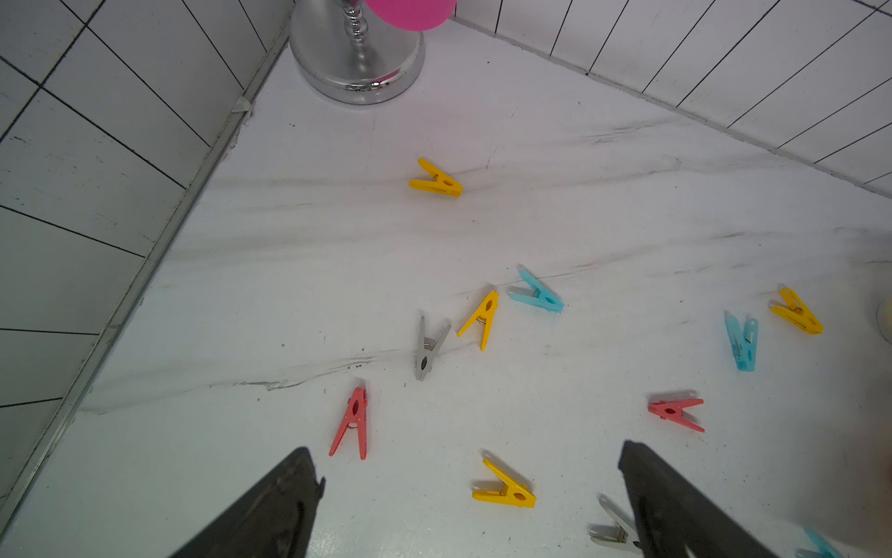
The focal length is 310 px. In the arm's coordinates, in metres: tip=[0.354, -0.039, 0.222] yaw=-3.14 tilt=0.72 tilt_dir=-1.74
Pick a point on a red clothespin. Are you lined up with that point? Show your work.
Red clothespin: pixel (354, 417)
Going straight down, the gripper lands at: (425, 391)
Offset right in the image ≈ -0.063 m
Offset up in the image ≈ -0.019 m
Image right, in the arm's axes = (cos(yaw), sin(yaw)) = (cos(-3.14), sin(-3.14)) = (-1.000, -0.002)
Image up, in the arm's axes = (-sin(yaw), cos(yaw)) = (0.002, -1.000)
Move = offset right * image right + offset up * image up = -0.063 * (-1.000, -0.002) + (-0.019) * (0.002, -1.000) = (0.063, 0.019) m
Target = tip + move = (0.354, -0.039) + (0.063, 0.019) = (0.417, -0.020) m
Distance to move = sqrt(0.063^2 + 0.019^2) = 0.066 m
Lined up (within 0.02 m)? 0.066 >= 0.02, so no
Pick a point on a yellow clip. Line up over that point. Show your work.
Yellow clip: pixel (444, 184)
Going straight down, the gripper lands at: (425, 391)
Offset right in the image ≈ 0.014 m
Offset up in the image ≈ 0.198 m
Image right, in the arm's axes = (cos(yaw), sin(yaw)) = (cos(-3.14), sin(-3.14)) = (-1.000, -0.002)
Image up, in the arm's axes = (-sin(yaw), cos(yaw)) = (0.002, -1.000)
Move = offset right * image right + offset up * image up = 0.014 * (-1.000, -0.002) + 0.198 * (0.002, -1.000) = (-0.014, -0.198) m
Target = tip + move = (0.354, -0.039) + (-0.014, -0.198) = (0.340, -0.237) m
Distance to move = sqrt((-0.014)^2 + (-0.198)^2) = 0.198 m
Already lined up (within 0.02 m)? 0.198 >= 0.02, so no
